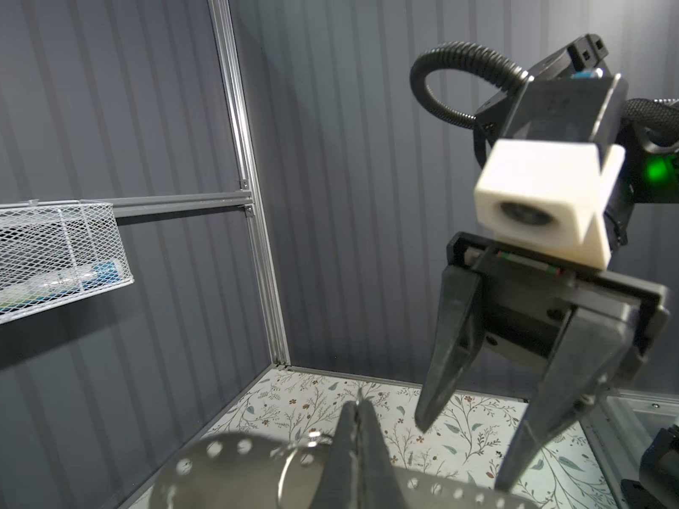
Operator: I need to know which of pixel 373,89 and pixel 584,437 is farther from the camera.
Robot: Pixel 373,89 lies farther out.
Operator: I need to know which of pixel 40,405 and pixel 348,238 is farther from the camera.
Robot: Pixel 348,238 lies farther out.
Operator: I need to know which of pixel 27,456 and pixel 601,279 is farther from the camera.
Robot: Pixel 27,456 lies farther out.
